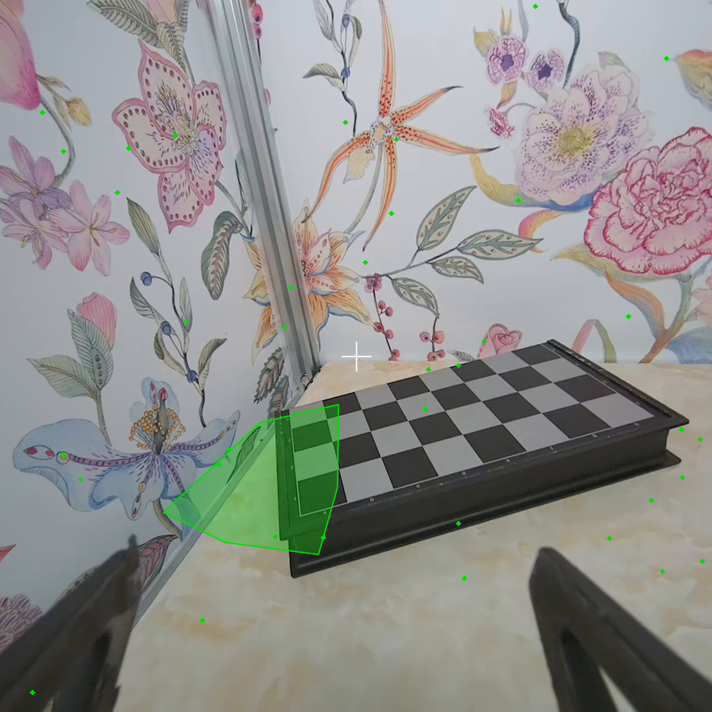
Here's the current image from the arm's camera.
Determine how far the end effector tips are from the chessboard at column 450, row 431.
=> 26.7 cm.
